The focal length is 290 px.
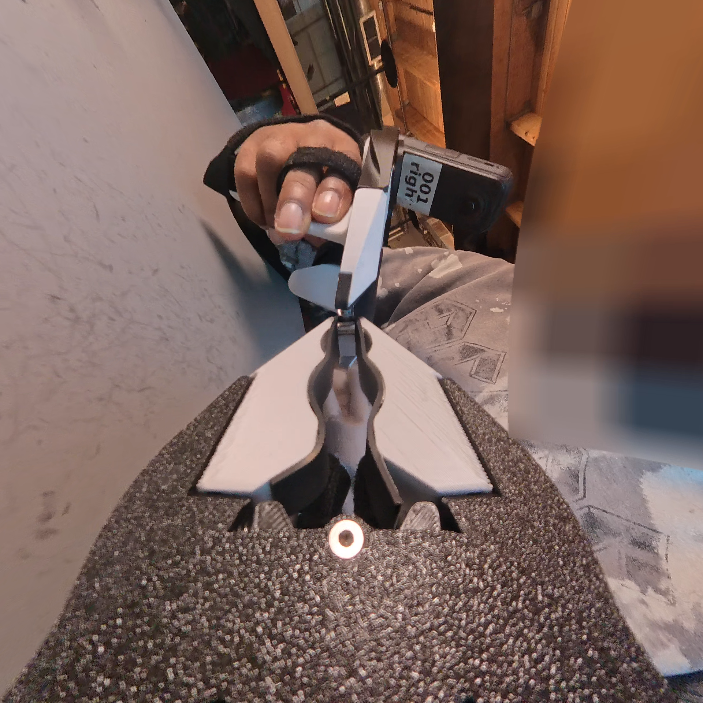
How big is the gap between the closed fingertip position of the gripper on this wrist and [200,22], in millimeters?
823

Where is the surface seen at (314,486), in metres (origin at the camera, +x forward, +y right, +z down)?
(0.072, -0.009, 0.033)

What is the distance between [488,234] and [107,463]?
543.4 centimetres

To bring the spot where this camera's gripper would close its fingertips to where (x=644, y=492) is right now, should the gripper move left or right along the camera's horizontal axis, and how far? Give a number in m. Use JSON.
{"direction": "right", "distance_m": 0.216}

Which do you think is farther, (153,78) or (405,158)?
(153,78)

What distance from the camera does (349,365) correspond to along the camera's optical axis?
377 mm

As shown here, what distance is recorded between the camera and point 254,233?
315mm

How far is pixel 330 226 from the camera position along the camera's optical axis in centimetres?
14.8

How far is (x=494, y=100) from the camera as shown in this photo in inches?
131.16

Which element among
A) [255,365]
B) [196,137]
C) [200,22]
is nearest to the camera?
[255,365]

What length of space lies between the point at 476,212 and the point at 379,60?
6.348 m

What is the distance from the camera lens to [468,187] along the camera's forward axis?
0.212 m

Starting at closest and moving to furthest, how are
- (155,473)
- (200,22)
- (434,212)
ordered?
1. (155,473)
2. (434,212)
3. (200,22)

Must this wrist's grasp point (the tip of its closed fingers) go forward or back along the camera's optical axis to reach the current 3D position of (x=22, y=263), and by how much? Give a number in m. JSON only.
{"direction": "back", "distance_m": 0.056}

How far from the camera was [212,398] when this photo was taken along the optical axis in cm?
15.7

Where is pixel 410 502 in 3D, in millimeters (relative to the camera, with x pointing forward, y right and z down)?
(69, 14, 35)

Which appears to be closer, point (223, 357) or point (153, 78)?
point (223, 357)

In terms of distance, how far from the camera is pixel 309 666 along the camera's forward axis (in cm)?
3.9

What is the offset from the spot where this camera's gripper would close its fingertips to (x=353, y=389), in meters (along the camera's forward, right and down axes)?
(0.177, 0.003, 0.056)

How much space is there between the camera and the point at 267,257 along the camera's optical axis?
340 mm

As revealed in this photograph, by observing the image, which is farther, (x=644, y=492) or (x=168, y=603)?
(x=644, y=492)

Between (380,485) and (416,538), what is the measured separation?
2.0 cm

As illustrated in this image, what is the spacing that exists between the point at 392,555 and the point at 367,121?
6235mm

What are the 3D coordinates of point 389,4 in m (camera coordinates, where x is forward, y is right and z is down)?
(4.649, 0.592, -5.475)

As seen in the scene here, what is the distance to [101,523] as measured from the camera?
0.287 ft

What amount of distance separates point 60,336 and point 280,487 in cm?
9.5

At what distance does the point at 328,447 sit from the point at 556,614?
22.5 centimetres
